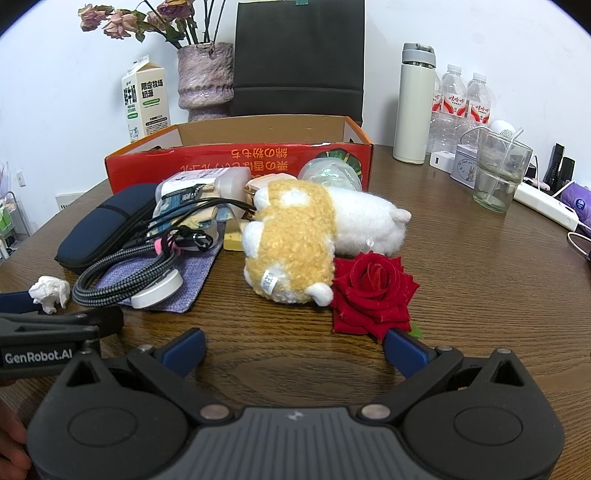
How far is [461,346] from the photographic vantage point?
0.490ft

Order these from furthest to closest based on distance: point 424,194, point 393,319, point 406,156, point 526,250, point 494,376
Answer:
point 406,156, point 424,194, point 526,250, point 393,319, point 494,376

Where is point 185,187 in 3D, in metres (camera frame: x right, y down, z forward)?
(-0.099, -0.069, 0.224)

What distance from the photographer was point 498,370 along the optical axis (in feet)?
0.224

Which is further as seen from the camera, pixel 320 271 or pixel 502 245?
pixel 502 245

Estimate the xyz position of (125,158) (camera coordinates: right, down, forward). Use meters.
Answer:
(-0.213, -0.133, 0.276)

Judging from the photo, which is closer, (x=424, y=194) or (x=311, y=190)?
(x=311, y=190)

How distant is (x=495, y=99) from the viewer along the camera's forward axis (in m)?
0.433

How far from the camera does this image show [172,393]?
0.060 meters

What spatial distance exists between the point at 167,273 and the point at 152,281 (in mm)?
13

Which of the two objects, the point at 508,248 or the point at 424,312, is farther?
the point at 508,248

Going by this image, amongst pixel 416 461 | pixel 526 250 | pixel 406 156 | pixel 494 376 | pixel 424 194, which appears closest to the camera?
pixel 416 461

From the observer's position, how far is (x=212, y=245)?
0.690 feet

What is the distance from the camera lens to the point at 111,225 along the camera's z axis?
0.216 meters

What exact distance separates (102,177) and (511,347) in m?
1.129

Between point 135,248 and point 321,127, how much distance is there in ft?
1.262

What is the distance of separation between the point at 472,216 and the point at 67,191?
1358mm

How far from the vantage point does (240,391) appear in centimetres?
13.2

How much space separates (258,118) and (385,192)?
27.6 centimetres

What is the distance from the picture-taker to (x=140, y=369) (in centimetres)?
6.9

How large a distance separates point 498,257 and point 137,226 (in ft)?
1.192

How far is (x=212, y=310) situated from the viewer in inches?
6.96

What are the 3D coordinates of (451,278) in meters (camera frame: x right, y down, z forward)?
(0.129, 0.011, 0.202)
